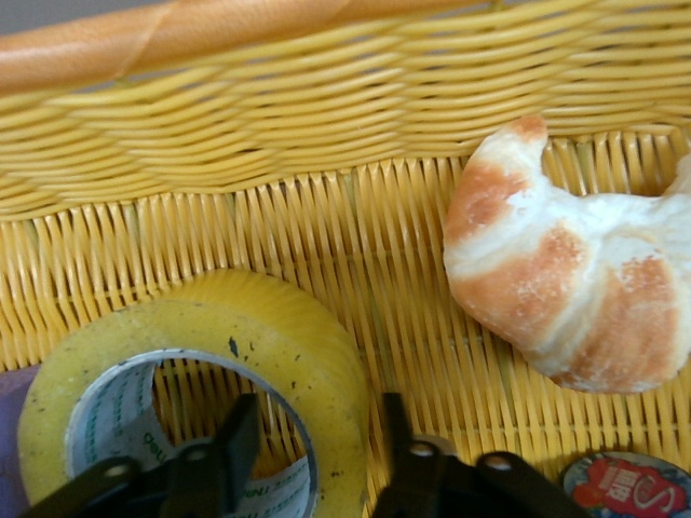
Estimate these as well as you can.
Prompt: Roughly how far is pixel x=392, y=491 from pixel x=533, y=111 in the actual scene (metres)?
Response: 0.117

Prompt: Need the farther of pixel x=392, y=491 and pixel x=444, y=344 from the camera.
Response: pixel x=444, y=344

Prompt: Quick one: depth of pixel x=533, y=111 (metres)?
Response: 0.132

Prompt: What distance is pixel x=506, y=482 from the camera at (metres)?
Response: 0.099

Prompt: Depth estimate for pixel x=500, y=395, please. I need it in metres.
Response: 0.167

